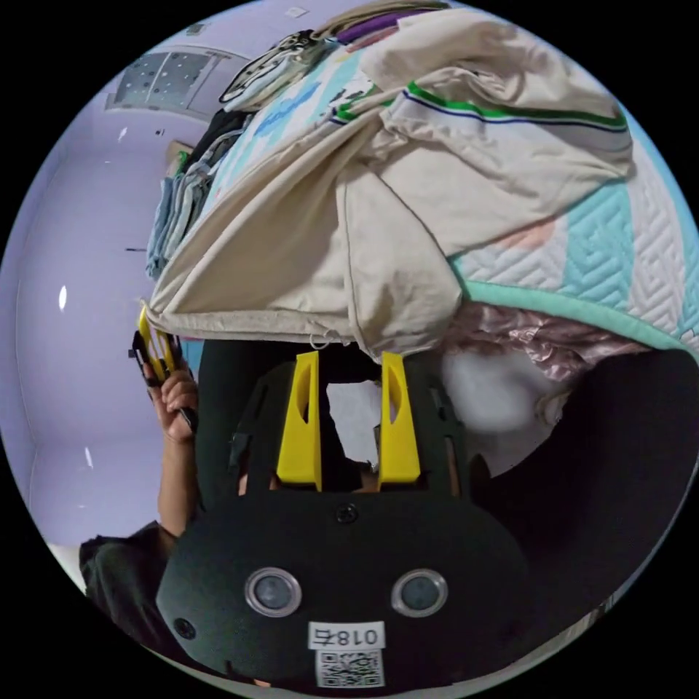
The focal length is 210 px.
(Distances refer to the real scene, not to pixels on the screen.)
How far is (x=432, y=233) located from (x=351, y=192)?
0.251 feet

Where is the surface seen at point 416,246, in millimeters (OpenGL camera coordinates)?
(49, 79, -132)

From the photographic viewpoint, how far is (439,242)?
0.122 m

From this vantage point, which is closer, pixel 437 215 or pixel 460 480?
pixel 460 480

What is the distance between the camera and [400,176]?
0.117 meters

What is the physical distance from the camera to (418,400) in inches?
3.33

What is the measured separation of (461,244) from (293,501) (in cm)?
16.1

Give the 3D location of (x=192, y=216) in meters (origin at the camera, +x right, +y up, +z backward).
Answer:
(-0.467, 0.414, -0.418)

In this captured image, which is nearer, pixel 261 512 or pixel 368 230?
pixel 261 512

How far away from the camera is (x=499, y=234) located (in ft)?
0.311

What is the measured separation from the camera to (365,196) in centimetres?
13.5

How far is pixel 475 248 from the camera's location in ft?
0.363

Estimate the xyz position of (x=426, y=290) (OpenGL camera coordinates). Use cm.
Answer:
(5.9, 5.0, -14.5)

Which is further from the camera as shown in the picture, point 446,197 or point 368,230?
point 368,230

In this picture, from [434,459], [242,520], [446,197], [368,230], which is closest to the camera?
[242,520]

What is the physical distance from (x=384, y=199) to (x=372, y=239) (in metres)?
0.034

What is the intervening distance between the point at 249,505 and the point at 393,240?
0.171 m

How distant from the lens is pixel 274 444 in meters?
0.068

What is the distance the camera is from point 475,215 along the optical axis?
99 millimetres

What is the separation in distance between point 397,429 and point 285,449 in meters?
0.042

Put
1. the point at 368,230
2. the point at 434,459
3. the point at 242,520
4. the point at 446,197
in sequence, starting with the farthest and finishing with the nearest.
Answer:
the point at 368,230 > the point at 446,197 > the point at 434,459 > the point at 242,520

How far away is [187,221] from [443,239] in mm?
692

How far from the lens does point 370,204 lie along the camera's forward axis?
136mm
